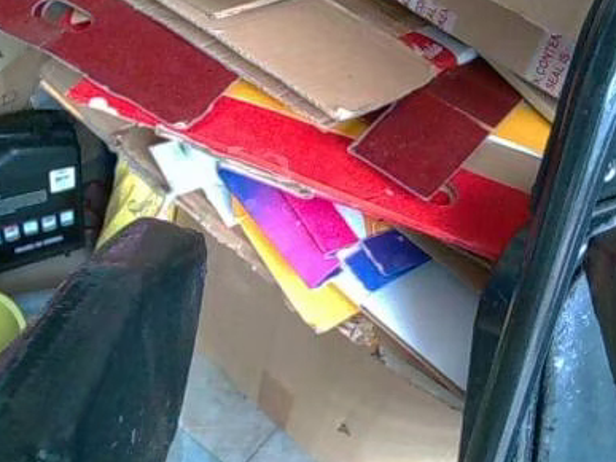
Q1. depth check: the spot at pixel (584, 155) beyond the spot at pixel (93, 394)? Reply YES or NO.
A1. YES

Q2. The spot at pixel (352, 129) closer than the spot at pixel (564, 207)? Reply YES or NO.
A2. NO

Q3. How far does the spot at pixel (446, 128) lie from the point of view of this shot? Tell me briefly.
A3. 37.2 centimetres.

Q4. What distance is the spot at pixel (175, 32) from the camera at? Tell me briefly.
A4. Roughly 40.7 centimetres from the viewpoint.

